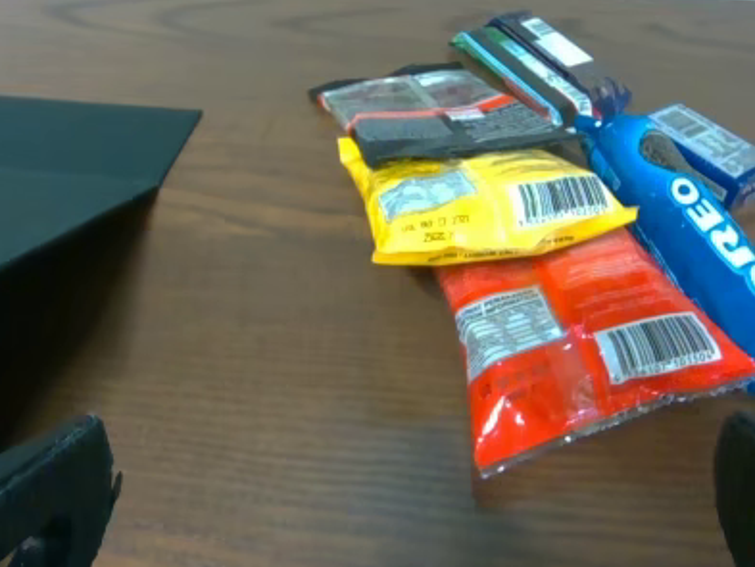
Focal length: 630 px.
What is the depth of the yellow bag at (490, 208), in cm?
28.2
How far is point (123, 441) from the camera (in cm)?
24.3
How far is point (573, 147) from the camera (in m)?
0.359
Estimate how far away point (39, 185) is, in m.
0.344
